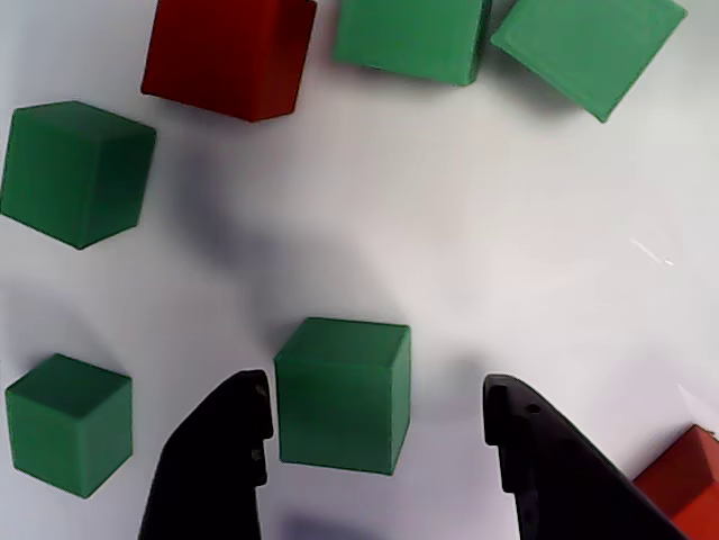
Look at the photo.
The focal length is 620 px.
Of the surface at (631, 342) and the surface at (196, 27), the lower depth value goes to the surface at (196, 27).
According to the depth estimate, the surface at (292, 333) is 125 mm from the camera.
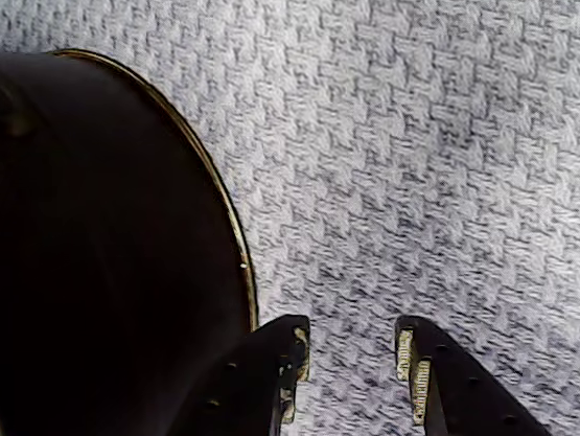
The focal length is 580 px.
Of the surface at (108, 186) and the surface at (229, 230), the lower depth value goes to the surface at (108, 186).
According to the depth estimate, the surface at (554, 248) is 107 mm from the camera.
